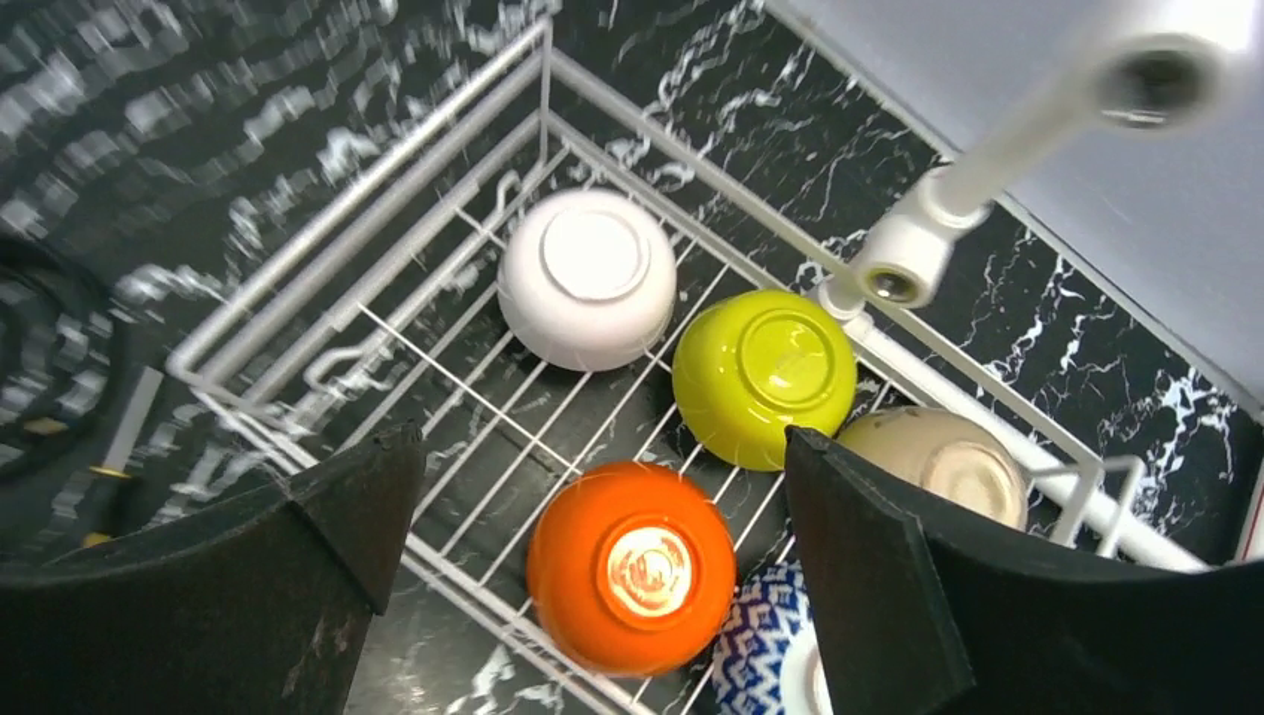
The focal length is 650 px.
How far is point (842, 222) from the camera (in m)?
0.50
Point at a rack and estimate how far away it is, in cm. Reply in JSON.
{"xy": [356, 341], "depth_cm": 41.9}
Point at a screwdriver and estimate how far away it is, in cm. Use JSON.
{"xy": [112, 484], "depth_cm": 36.8}
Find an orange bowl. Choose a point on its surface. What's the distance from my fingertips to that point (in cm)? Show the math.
Where the fingertips would meet: at (599, 440), depth: about 14.9 cm
Orange bowl: at (629, 551), depth: about 31.4 cm
Forward = object depth - fingertip depth = 31.4 - 14.9 = 16.5 cm
Right of the fingertips: about 0.6 cm
Down from the fingertips: about 7.4 cm
Straight-line distance = sqrt(forward^2 + right^2 + down^2) = sqrt(16.5^2 + 0.6^2 + 7.4^2) = 18.1 cm
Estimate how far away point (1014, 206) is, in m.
0.54
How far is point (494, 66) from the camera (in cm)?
32.7
